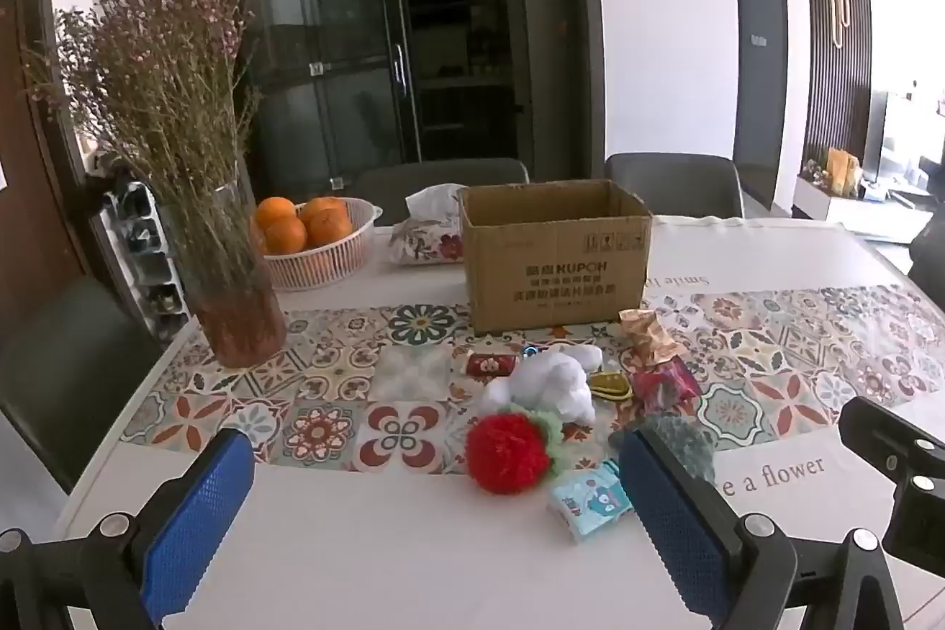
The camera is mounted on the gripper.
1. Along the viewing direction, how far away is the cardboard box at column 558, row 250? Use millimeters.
506 mm
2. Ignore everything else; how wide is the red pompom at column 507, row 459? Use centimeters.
7.1 cm
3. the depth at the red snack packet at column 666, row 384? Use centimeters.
43.0 cm
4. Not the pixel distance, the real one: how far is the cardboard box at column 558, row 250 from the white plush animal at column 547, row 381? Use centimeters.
16.7 cm
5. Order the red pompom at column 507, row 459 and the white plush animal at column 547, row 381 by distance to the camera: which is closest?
the red pompom
